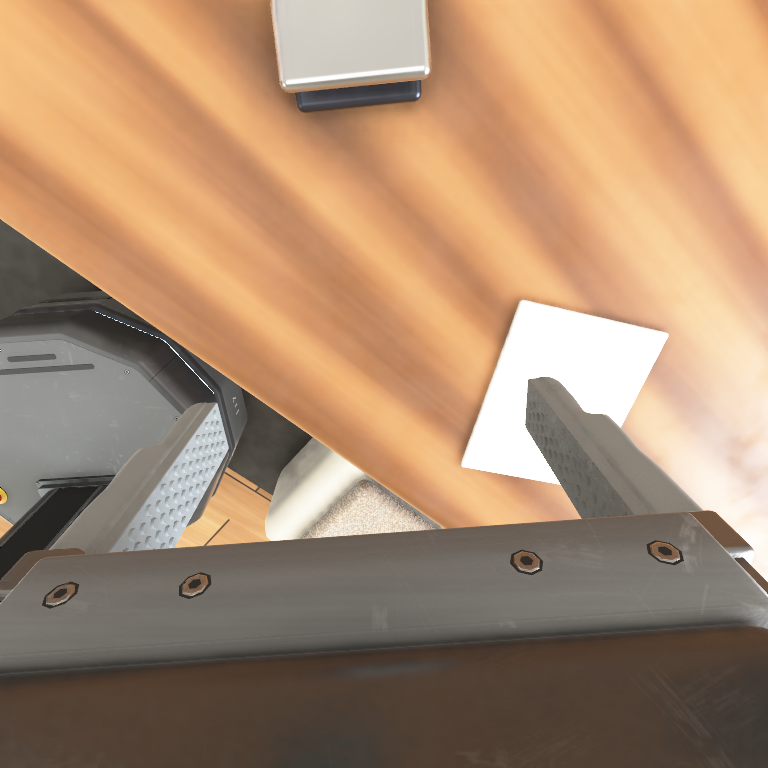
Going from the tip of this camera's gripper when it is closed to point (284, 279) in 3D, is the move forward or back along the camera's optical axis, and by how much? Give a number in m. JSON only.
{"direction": "forward", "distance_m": 0.048}

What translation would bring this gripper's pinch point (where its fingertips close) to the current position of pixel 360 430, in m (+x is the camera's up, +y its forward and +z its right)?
(-0.015, 0.084, -0.009)

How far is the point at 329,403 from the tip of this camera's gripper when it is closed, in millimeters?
81

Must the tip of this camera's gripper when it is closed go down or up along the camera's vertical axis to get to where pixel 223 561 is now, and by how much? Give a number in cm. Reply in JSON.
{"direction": "down", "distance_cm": 1.8}

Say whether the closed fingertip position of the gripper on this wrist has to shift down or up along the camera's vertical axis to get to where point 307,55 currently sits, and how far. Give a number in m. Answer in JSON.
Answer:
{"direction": "up", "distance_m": 0.116}

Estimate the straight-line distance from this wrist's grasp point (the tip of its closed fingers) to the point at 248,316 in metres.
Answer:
0.10

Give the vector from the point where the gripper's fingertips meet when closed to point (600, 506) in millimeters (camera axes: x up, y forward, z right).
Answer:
(-18, -56, 55)

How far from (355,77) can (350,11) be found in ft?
0.06

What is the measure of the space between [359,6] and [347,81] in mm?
21

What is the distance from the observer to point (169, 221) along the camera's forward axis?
200mm

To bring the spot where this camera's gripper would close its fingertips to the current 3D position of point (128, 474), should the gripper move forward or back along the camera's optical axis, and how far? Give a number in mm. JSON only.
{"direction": "back", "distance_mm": 43}

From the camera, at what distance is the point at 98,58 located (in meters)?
0.17

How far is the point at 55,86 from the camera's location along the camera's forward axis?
17.7 centimetres

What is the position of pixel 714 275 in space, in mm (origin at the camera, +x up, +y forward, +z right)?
(52, 216, 159)

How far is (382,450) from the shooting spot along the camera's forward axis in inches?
9.99

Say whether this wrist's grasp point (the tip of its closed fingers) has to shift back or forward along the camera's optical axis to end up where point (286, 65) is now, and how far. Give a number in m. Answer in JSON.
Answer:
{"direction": "back", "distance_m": 0.020}

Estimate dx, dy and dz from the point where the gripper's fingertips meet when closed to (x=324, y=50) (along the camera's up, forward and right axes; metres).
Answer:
(0.117, -0.021, -0.015)

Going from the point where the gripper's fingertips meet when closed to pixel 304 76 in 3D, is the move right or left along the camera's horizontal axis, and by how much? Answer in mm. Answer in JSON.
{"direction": "left", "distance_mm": 22}

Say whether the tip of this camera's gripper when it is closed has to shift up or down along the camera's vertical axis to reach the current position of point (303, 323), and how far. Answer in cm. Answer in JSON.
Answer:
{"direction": "up", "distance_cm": 4.1}

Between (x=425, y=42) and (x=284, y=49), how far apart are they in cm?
4.5
